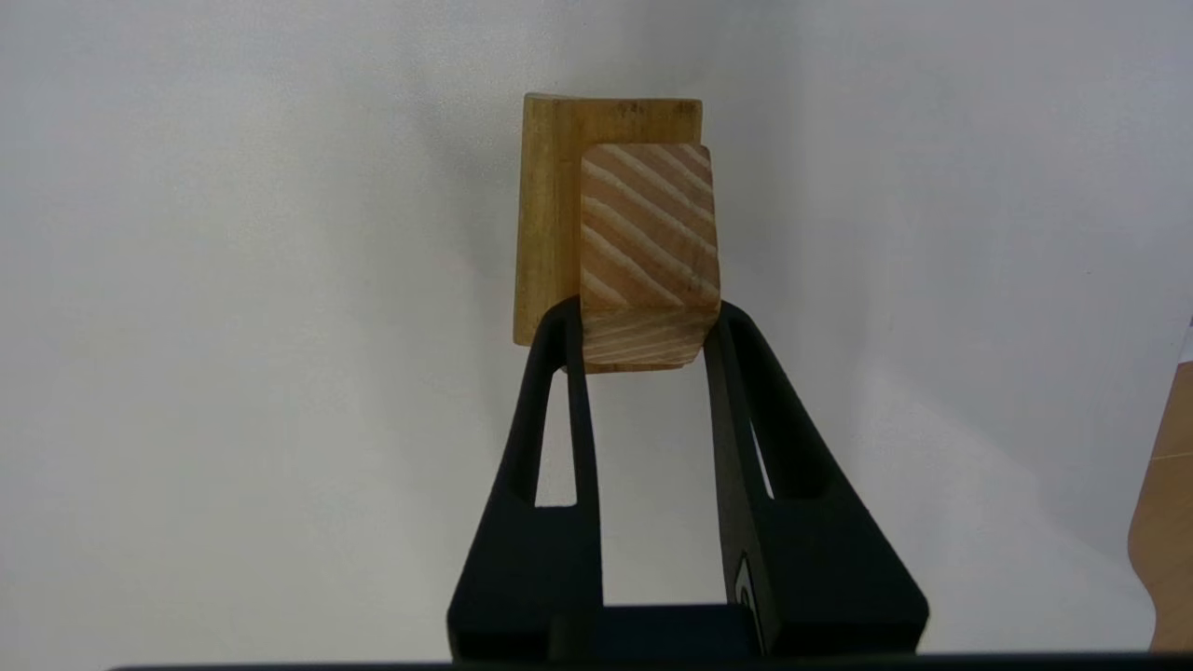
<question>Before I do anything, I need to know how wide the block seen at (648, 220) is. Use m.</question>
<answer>0.024 m.</answer>
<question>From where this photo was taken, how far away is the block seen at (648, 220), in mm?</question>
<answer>106 mm.</answer>
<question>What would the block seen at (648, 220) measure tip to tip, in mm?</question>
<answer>45 mm.</answer>
